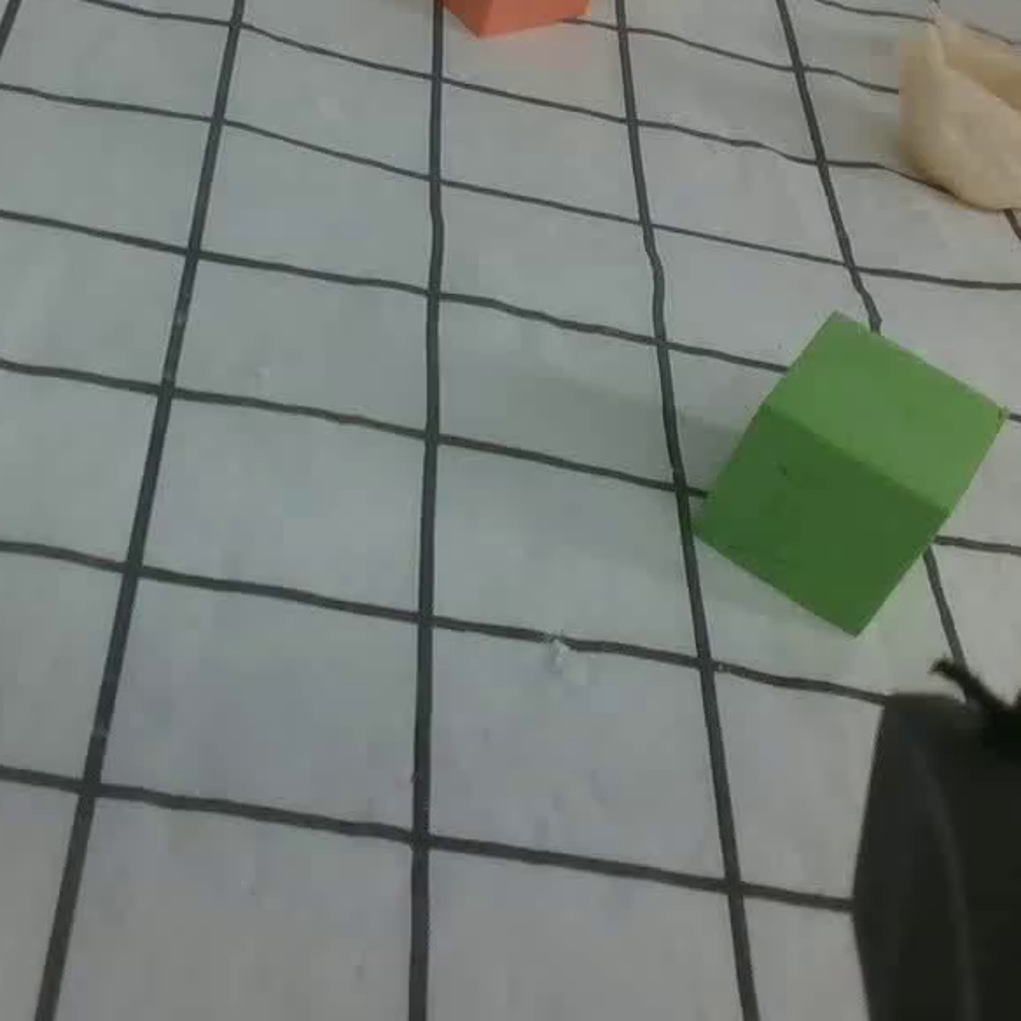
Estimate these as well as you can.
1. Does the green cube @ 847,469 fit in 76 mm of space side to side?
yes
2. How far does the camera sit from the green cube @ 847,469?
It's about 0.263 m away.
